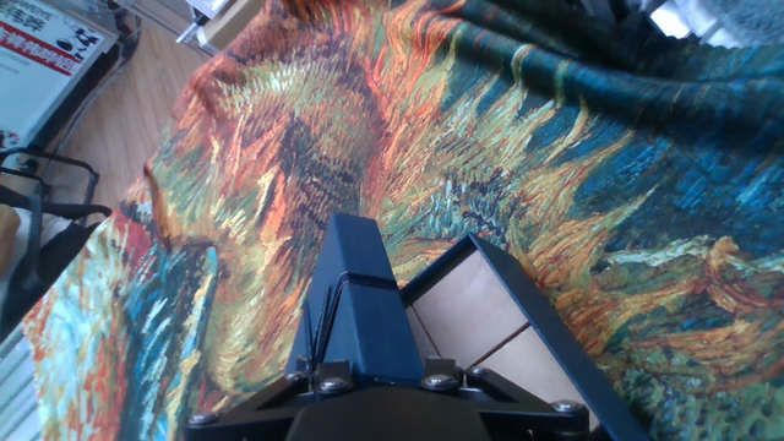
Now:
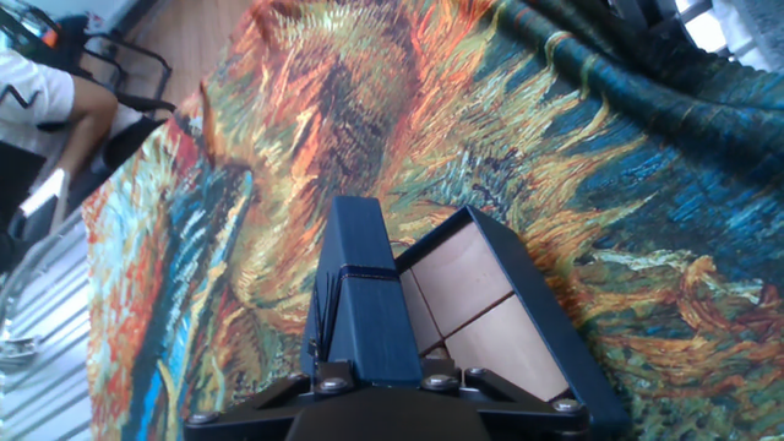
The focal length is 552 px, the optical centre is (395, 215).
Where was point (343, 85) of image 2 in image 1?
[303, 140]
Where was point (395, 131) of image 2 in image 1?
[367, 175]
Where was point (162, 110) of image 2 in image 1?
[93, 215]
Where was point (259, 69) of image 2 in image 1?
[207, 141]
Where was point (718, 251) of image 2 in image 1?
[736, 230]
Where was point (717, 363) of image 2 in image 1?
[767, 343]
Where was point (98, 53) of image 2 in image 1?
[17, 170]
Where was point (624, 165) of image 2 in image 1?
[617, 165]
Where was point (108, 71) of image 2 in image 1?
[30, 186]
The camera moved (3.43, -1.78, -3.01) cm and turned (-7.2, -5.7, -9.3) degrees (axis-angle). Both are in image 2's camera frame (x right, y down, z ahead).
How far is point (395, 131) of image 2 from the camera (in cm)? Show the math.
Same point in image 1: (367, 175)
Lens distortion: small
Without the rotation = (367, 175) rotated by (7.2, 5.7, 9.3) degrees = (434, 105)
Disparity in x = 434 - 395 = 39 px
Pixels from centre = 434 - 395 = 39 px
Depth = (focal length * move right - pixels from centre * move ahead) / disparity = (552 * 3.43 - 39 * (-3.01)) / 39 = (1893.36 - (-117.39)) / 39 = 2010.75 / 39 = 51.6 cm
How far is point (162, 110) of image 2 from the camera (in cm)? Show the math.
Same point in image 1: (93, 215)
Lens distortion: small
Without the rotation = (93, 215) rotated by (7.2, 5.7, 9.3) degrees = (167, 104)
Disparity in y = 104 - 110 = -6 px, too small to triangulate
Estimated depth: about 190.9 cm
